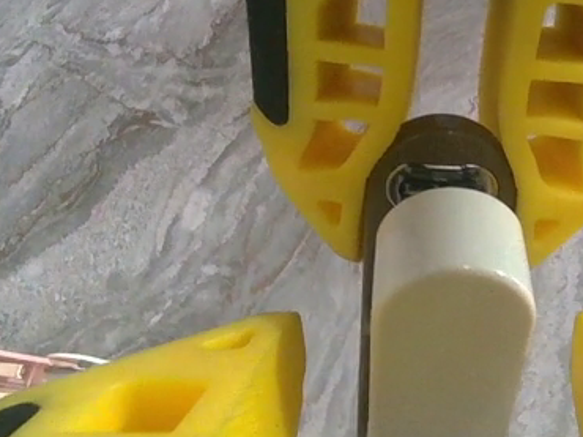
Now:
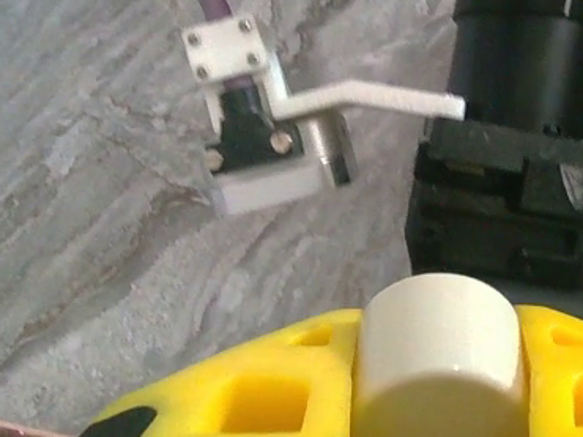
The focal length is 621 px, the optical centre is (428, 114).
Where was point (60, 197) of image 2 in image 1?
[14, 127]
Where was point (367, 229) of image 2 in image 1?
hidden
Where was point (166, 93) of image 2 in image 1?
[120, 18]
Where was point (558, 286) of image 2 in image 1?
moved
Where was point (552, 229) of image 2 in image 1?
moved
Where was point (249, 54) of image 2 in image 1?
moved
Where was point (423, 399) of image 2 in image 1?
moved
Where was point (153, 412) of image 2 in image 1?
on the gripper
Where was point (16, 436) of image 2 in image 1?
out of view
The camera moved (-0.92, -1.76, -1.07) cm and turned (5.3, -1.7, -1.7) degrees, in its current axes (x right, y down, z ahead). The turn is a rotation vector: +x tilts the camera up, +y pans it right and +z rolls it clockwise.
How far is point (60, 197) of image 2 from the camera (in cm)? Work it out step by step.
Same point in image 1: (14, 127)
Lens distortion: small
With the camera's turn undone = (14, 127) rotated by (-5.3, 1.7, 1.7) degrees = (37, 172)
Parallax in y = 172 - 197 = -25 px
Pixels from centre = 172 - 114 = 58 px
Depth = (focal length × move down - pixels from centre × move ahead) / parallax = (621 × (-1.76) - 58 × (-1.07)) / (-25) = (-1092.96 - (-62.06)) / (-25) = -1030.9 / (-25) = 41.2 cm
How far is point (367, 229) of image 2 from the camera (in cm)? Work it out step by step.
Same point in image 1: hidden, so can't triangulate
Depth by eye ≈ 32.5 cm
